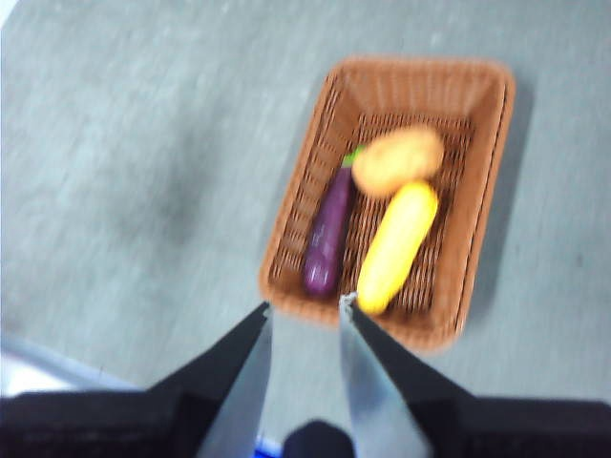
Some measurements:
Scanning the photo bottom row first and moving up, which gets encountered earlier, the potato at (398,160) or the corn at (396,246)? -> the corn
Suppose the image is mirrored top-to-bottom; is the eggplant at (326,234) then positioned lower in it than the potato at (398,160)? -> no
